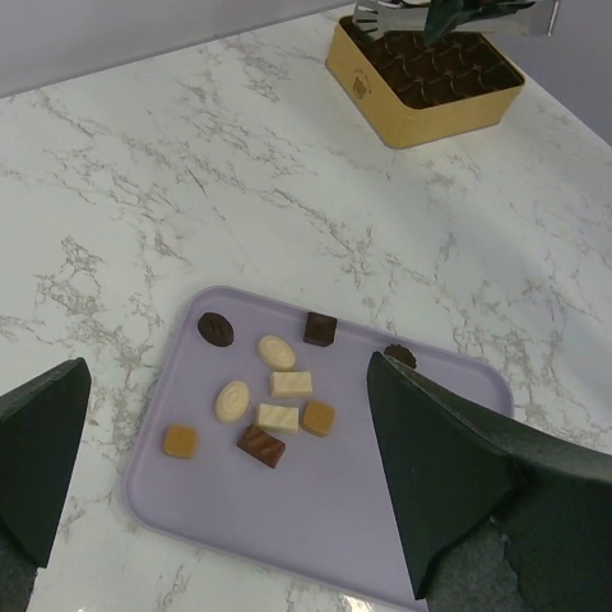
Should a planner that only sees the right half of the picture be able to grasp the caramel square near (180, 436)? no
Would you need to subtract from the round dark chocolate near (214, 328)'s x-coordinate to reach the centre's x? no
